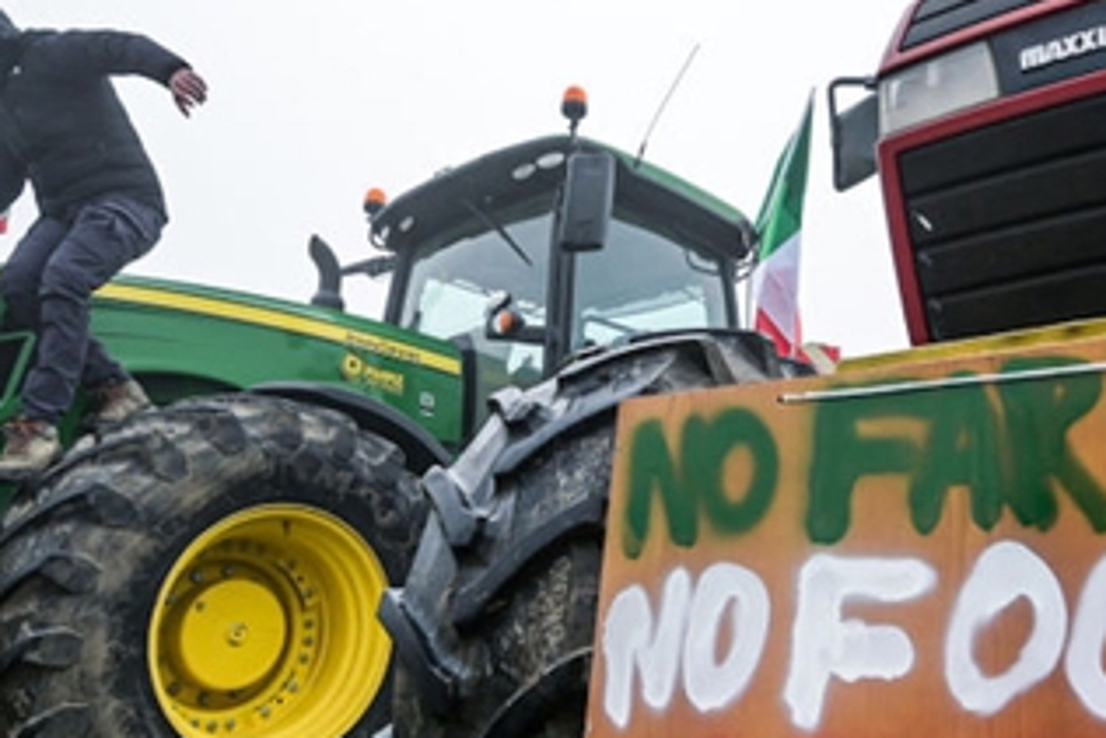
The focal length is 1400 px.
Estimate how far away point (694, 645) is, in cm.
204.7
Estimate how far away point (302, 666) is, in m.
4.727
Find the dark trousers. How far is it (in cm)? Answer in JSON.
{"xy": [68, 295], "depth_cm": 462.1}
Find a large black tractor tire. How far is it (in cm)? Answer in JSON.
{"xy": [516, 662], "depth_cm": 228.6}
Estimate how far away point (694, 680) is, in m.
2.031
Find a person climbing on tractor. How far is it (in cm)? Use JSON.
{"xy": [71, 194], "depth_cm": 485.9}
